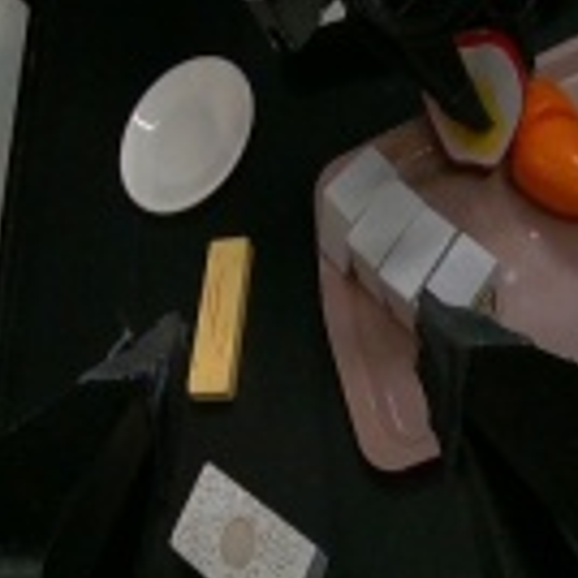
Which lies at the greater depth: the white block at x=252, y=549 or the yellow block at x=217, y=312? The yellow block.
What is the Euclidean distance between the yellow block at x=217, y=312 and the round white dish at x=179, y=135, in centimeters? 13.6 centimeters.
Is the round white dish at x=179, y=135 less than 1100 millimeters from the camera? Yes.
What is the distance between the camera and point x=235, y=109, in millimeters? 503 millimeters.
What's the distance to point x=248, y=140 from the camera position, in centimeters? 49.0 centimeters.
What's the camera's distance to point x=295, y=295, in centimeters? 43.0 centimeters.
